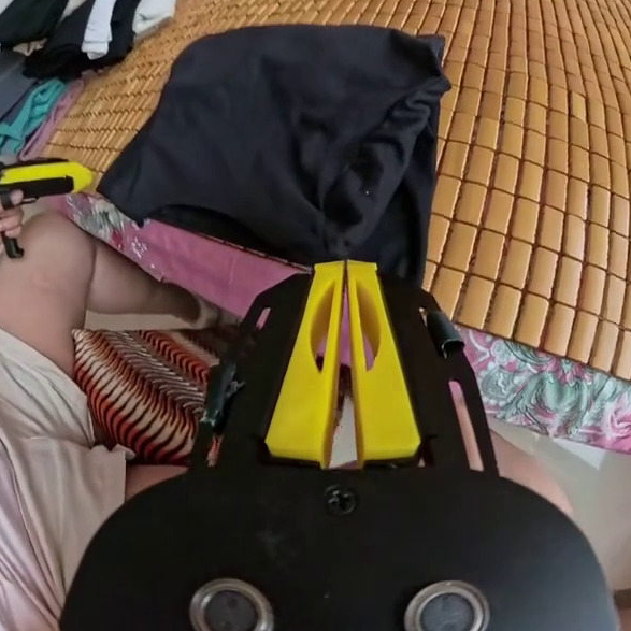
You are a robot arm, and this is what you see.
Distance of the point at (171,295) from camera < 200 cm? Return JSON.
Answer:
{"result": true}
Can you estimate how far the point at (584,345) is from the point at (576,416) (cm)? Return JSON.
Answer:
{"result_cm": 6.5}
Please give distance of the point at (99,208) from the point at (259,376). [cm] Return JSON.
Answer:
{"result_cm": 51.1}
